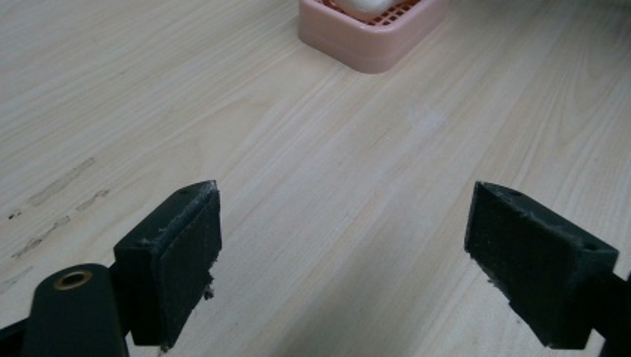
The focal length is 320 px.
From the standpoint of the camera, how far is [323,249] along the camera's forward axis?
174 mm

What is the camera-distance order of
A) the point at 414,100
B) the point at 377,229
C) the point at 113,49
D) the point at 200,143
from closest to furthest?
the point at 377,229 → the point at 200,143 → the point at 414,100 → the point at 113,49

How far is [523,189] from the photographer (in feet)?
0.65

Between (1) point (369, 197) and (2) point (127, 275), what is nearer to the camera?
(2) point (127, 275)

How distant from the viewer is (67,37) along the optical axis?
0.853 feet

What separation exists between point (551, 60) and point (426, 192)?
0.571 feet

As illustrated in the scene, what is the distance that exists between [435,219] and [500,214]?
10.5cm

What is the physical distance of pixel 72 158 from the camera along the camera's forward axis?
0.658 ft

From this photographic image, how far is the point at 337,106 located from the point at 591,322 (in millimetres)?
185

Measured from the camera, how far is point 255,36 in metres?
0.27

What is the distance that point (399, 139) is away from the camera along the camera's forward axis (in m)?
0.21

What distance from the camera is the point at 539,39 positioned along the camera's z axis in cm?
27.2

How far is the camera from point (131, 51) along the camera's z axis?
0.831 feet

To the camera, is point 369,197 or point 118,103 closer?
point 369,197

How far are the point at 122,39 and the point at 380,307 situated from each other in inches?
10.96

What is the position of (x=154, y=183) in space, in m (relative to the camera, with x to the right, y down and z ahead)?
(-0.097, 0.003, 0.193)

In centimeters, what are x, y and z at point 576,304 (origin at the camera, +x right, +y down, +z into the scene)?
(5.4, 2.6, 6.6)
